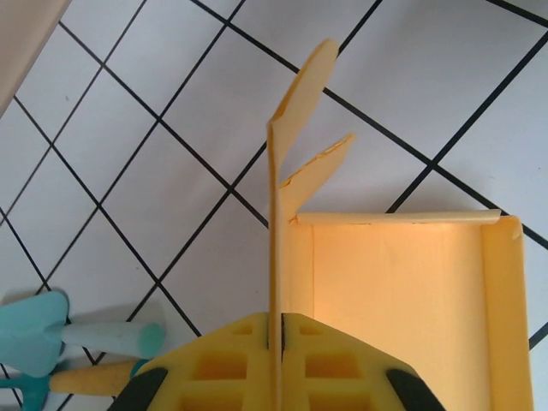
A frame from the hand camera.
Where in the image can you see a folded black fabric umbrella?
no folded black fabric umbrella in view
Given the surface at [360, 88] and the white black-gridded tabletop at [171, 196], return the one farther from the camera.
the white black-gridded tabletop at [171, 196]
What distance is the yellow folded paper box at [394, 291] from the camera at?
205 mm
I wonder if the surface at [343, 139] is further away from the camera than the surface at [185, 225]. Write 1 for yes and 0 for no.
0
